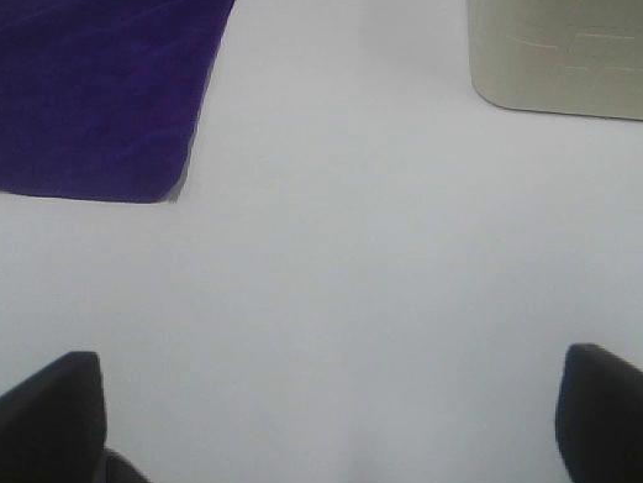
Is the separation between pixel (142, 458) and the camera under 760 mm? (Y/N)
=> Y.
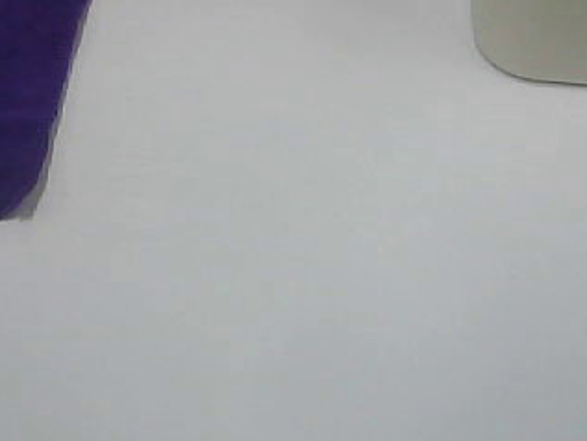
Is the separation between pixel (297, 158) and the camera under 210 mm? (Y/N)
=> N.
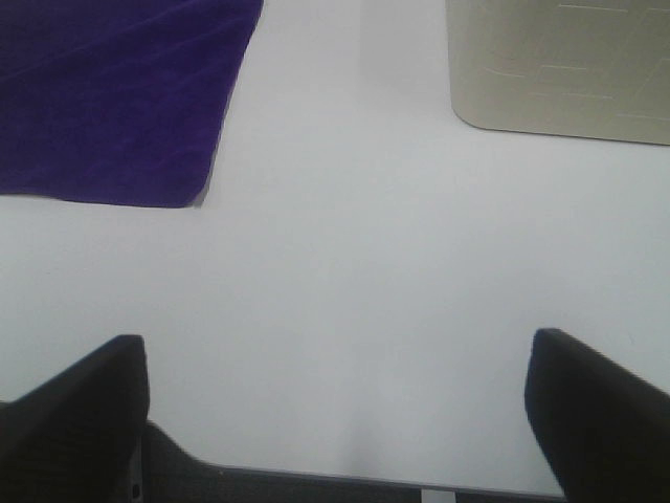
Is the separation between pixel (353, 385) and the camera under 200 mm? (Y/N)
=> N.
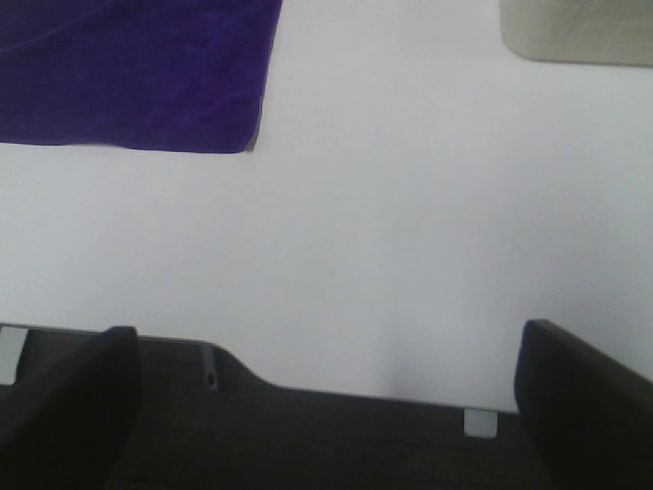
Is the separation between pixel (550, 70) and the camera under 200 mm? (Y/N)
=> N.
